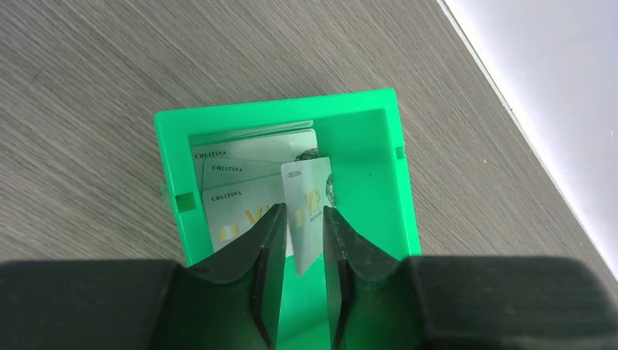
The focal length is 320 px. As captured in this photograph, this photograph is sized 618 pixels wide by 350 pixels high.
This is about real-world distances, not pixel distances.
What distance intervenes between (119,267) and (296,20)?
9.16 inches

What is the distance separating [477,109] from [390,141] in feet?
0.707

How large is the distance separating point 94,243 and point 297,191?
4.52 inches

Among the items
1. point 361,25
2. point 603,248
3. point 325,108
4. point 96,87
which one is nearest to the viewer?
point 325,108

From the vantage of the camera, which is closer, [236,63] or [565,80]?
[236,63]

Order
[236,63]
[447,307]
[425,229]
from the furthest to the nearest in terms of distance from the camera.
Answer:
1. [425,229]
2. [236,63]
3. [447,307]

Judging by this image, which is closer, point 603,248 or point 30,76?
point 30,76

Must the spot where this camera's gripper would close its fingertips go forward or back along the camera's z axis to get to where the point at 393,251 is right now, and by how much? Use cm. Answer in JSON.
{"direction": "forward", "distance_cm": 3.7}

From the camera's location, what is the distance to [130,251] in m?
0.179

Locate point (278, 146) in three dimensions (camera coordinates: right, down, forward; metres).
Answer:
(-0.020, -0.019, 0.208)

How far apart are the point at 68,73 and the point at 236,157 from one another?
99mm

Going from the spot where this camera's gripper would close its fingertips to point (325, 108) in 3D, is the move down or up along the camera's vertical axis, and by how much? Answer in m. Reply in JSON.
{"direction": "up", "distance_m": 0.051}

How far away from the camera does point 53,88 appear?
0.163 metres

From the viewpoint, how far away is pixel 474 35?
1.073ft

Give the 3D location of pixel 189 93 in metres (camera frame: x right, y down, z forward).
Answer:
(-0.074, -0.051, 0.195)

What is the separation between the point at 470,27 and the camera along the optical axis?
0.323 m

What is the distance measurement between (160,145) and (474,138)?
1.020 feet

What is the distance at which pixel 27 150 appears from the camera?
0.518ft

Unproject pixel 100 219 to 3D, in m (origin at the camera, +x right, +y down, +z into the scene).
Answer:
(-0.115, 0.024, 0.172)

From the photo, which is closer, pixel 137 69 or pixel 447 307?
pixel 447 307

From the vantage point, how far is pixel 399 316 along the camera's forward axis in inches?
1.71

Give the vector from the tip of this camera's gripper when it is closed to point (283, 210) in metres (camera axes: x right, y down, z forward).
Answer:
(-0.009, -0.002, 0.000)

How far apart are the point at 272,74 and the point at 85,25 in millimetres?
110

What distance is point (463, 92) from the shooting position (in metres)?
0.319

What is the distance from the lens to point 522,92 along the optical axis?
353mm

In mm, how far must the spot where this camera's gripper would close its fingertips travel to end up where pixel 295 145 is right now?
76

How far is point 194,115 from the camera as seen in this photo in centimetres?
12.3
